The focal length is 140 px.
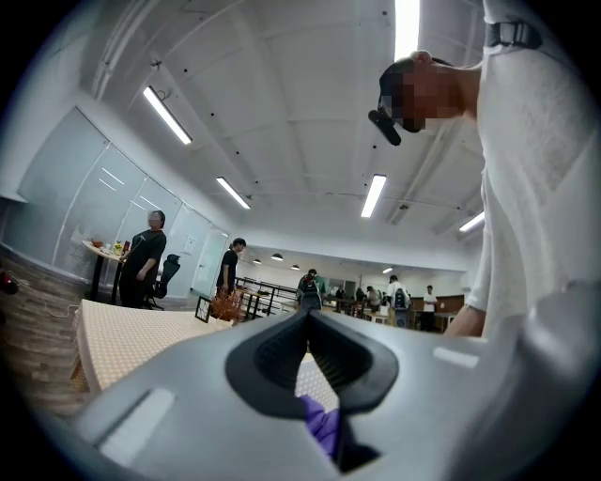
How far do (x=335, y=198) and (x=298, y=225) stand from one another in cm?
143.9

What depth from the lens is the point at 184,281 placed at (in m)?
3.155

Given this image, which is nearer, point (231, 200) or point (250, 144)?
point (250, 144)

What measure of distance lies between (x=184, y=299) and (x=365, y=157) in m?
5.639

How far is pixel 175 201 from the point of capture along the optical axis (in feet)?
8.728

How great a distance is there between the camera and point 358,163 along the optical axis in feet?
8.671

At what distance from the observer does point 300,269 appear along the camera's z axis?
5412 millimetres

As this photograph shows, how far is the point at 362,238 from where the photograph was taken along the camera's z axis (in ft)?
13.226

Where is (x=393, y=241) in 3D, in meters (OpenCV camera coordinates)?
(2.729, 0.054, 3.823)

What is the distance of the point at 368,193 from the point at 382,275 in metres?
4.017

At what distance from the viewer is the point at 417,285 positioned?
4.541 meters

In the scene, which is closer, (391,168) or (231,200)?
(391,168)

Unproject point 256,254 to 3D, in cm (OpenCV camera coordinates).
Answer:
(-197.1, 60.3, 590.1)

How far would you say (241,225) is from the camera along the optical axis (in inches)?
194.65

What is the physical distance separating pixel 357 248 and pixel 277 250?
2.468 meters

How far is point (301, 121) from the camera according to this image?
6.972ft

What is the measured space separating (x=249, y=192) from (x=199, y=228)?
5.996 ft

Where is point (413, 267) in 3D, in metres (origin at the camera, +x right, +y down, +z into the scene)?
(3.257, 0.800, 3.512)

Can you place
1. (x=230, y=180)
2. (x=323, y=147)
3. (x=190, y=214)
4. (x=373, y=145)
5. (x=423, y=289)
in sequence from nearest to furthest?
1. (x=373, y=145)
2. (x=323, y=147)
3. (x=190, y=214)
4. (x=230, y=180)
5. (x=423, y=289)

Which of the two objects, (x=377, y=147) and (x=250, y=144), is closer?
(x=377, y=147)

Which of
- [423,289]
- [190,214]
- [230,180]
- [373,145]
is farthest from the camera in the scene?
[423,289]

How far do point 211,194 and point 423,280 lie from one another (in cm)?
816.2

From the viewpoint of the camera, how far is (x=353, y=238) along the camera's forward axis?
4081 millimetres
